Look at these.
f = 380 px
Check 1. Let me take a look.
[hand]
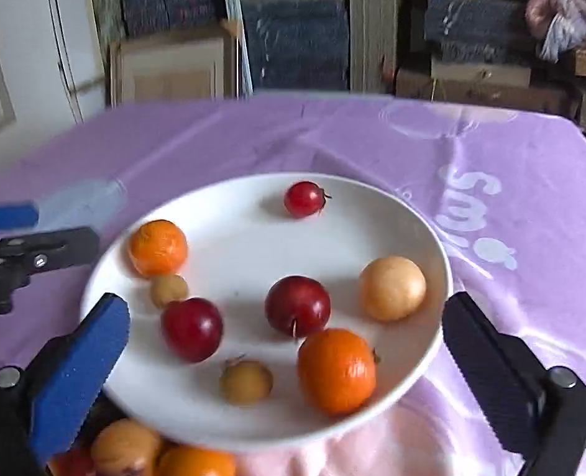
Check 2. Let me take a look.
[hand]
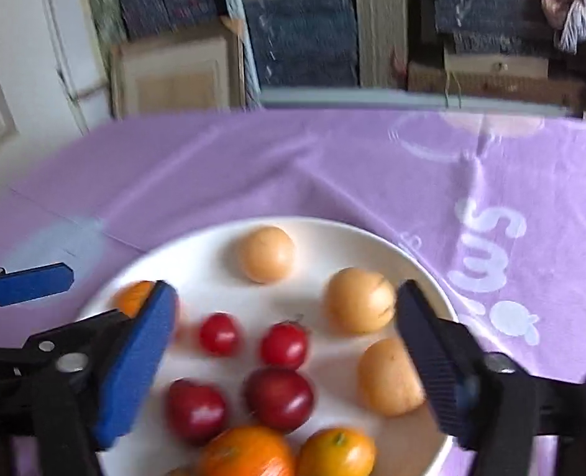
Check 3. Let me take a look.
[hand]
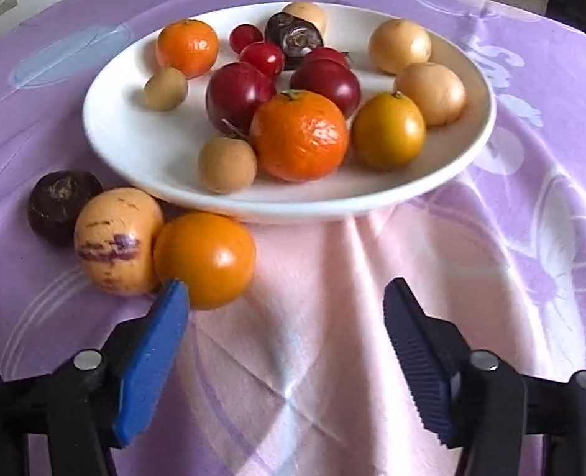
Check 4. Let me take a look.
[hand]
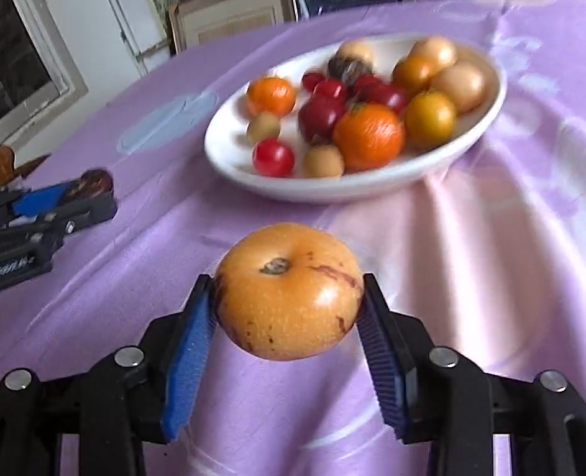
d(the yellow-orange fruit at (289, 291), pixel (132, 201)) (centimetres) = 30.6
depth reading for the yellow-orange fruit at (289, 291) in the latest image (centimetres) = 10.2
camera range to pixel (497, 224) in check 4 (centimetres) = 20.3
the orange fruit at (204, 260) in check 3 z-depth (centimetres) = 13.6
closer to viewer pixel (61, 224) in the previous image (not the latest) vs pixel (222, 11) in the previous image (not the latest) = pixel (61, 224) in the previous image (not the latest)
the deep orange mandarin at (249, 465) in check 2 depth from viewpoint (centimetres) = 15.8
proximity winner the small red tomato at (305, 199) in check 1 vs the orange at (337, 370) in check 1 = orange
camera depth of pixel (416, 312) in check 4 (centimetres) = 18.6
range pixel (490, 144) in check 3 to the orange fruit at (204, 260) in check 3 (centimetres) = 19.8
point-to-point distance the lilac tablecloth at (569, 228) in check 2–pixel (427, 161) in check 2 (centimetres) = 18.4
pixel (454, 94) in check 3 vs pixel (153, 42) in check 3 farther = pixel (153, 42) in check 3
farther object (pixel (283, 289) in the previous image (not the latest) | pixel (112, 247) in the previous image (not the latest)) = pixel (283, 289) in the previous image (not the latest)
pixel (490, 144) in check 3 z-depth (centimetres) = 22.5
